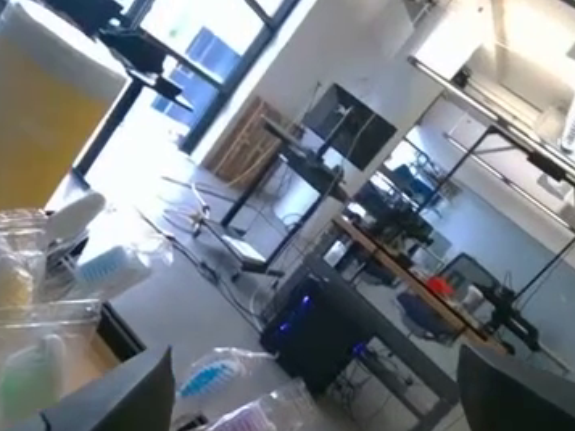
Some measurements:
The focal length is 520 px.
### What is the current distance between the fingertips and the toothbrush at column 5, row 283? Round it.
13 cm

